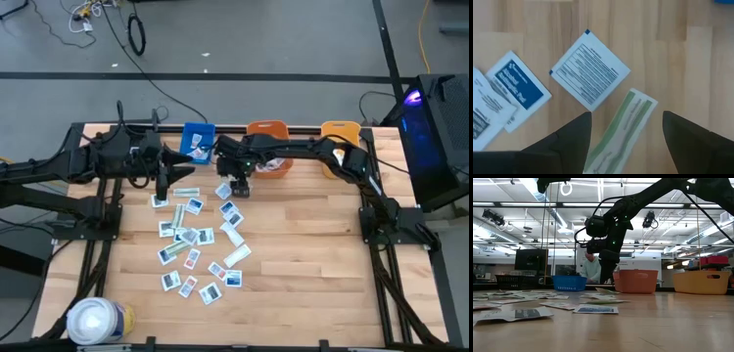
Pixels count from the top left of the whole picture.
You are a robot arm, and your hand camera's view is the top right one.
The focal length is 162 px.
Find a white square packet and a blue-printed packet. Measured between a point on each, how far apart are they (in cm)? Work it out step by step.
White square packet: at (590, 74), depth ≈ 13.6 cm
Blue-printed packet: at (518, 85), depth ≈ 13.5 cm
Difference across the image ≈ 6.1 cm
Depth difference = 13.6 - 13.5 = 0.1 cm
Total distance = √(difference across the image² + depth difference²) = √(6.1² + 0.1²) = 6.1 cm
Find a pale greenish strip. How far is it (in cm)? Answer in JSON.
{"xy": [622, 134], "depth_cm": 14.0}
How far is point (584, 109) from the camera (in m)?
0.14
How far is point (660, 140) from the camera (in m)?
0.14
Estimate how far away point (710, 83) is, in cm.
14.0
